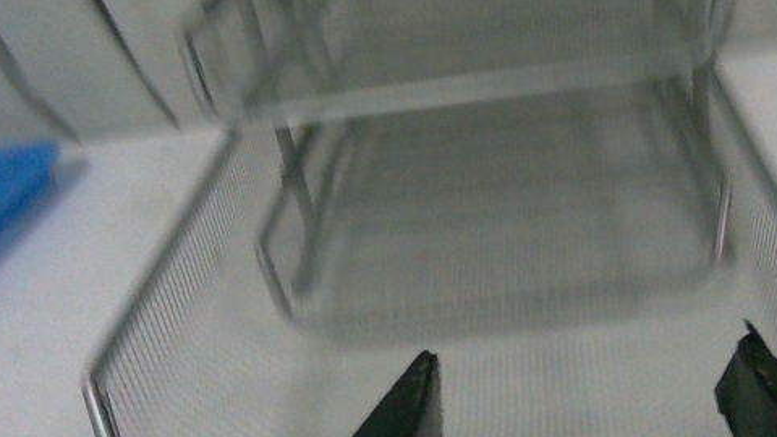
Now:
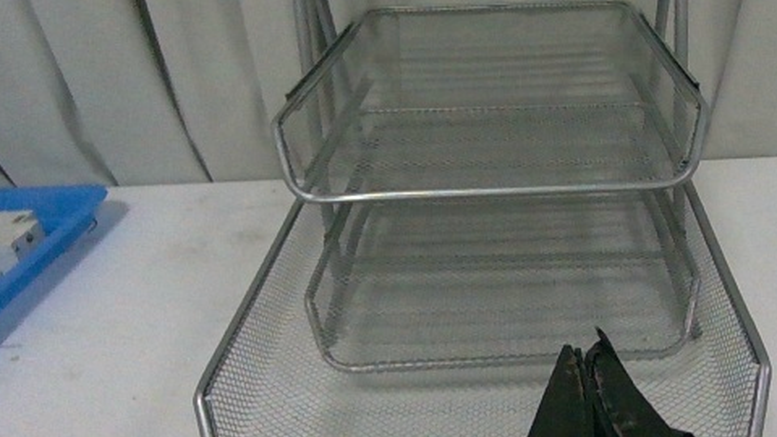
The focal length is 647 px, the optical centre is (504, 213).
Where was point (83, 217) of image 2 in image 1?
[32, 181]
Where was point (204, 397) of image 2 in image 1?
[97, 381]
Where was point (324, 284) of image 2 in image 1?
[285, 229]
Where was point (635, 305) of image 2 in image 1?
[656, 224]
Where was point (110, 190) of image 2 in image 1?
[67, 148]
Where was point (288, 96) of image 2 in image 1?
[208, 7]
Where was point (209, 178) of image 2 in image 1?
[174, 123]
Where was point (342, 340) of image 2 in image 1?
[315, 295]
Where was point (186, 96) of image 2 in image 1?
[130, 32]
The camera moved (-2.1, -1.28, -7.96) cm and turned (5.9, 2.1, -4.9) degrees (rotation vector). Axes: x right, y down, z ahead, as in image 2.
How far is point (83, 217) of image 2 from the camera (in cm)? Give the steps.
Same point in image 1: (32, 181)
Lens distortion: small
With the camera's turn undone = (32, 181) rotated by (-5.9, -2.1, 4.9) degrees = (-2, 205)
Parallax in x = -2 - 83 = -85 px
Pixels from centre = -2 - 504 = -506 px
Depth = (focal length × move right - pixels from centre × move ahead) / parallax = (647 × (-2.1) - (-506) × (-7.96)) / (-85) = (-1358.7 - 4027.76) / (-85) = -5386.46 / (-85) = 63.4 cm
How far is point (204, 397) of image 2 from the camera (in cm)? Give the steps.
Same point in image 1: (97, 381)
Lens distortion: small
With the camera's turn undone = (97, 381) rotated by (-5.9, -2.1, 4.9) degrees = (33, 420)
Parallax in x = 33 - 204 = -171 px
Pixels from centre = 33 - 504 = -471 px
Depth = (focal length × move right - pixels from centre × move ahead) / parallax = (647 × (-2.1) - (-471) × (-7.96)) / (-171) = (-1358.7 - 3749.16) / (-171) = -5107.86 / (-171) = 29.9 cm
